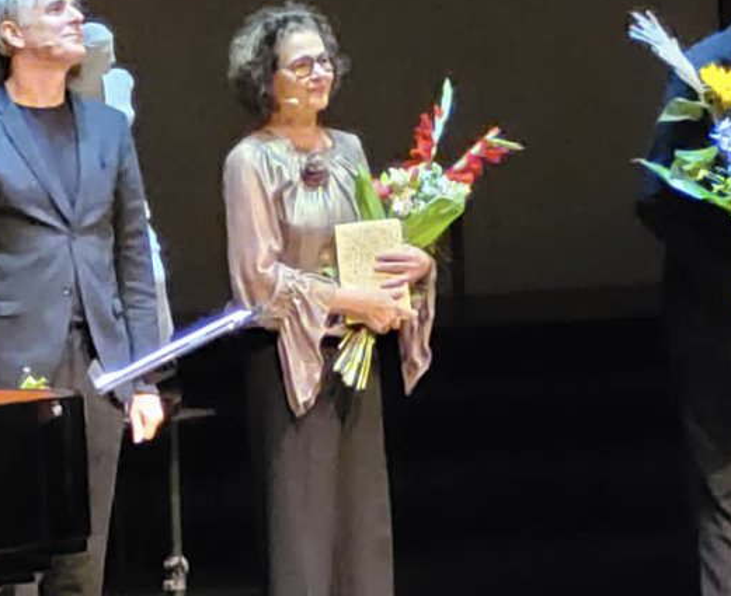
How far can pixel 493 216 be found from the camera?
20739 millimetres

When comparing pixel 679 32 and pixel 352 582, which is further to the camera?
pixel 679 32

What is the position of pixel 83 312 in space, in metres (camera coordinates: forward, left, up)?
(10.60, 0.53, -0.03)

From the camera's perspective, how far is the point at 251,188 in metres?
11.0

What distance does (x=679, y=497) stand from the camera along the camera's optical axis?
1568cm

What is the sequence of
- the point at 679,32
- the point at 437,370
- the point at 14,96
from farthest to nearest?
1. the point at 679,32
2. the point at 437,370
3. the point at 14,96

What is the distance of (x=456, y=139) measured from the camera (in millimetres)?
20841

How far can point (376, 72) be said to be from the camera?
2049cm

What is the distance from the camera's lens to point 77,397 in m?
9.04

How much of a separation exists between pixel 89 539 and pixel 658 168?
2260mm

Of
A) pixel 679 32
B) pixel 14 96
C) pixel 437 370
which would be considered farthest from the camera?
pixel 679 32

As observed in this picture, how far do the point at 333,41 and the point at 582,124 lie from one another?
990 cm

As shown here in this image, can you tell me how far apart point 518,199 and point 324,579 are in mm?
9668

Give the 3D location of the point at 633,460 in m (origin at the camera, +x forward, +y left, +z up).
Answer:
(15.90, -0.76, -0.46)

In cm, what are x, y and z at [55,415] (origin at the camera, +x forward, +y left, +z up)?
(898, 49, -19)

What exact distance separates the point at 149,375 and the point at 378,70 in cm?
1000

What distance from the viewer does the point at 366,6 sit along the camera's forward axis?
67.1ft

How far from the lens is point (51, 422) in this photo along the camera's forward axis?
8.96 metres

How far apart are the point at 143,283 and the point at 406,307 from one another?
0.52 metres

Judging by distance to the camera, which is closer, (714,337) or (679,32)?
(714,337)

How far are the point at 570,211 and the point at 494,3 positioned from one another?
0.83 m

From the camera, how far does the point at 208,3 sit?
20.1 meters
